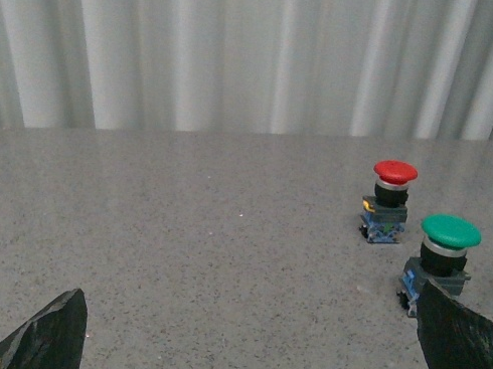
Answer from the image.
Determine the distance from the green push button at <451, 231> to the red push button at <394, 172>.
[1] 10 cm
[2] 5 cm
1
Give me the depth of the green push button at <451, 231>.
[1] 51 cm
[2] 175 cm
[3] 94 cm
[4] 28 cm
4
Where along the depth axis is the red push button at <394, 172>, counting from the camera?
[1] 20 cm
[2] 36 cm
2
